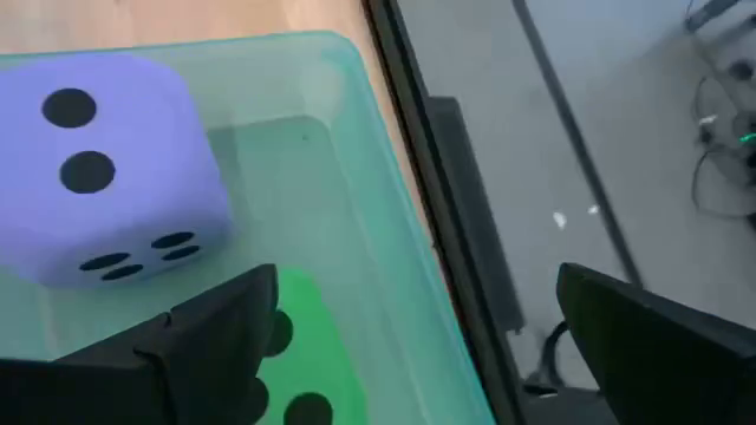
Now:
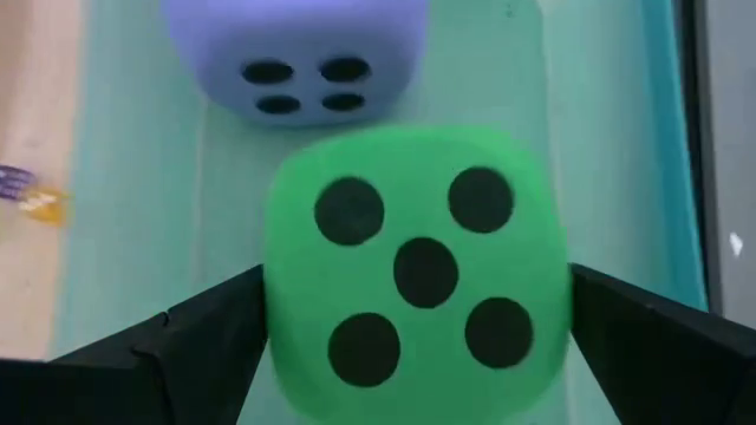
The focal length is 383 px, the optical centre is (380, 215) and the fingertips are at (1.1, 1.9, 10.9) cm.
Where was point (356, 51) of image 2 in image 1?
[179, 229]
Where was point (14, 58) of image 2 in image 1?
out of view
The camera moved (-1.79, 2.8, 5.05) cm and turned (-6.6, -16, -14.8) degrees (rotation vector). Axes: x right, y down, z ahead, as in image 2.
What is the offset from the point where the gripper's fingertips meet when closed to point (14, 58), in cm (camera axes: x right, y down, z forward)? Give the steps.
In image 1: out of view, so can't triangulate
Estimated depth ≈ 17.8 cm
Right of the camera ≈ -17.2 cm
Down from the camera ≈ -7.4 cm
From the fingertips = (right, down, depth) − fingertips = (-17.2, -7.4, 17.8) − (1.1, 1.9, 10.9) = (-18.3, -9.3, 6.9) cm
Between the fingers? no
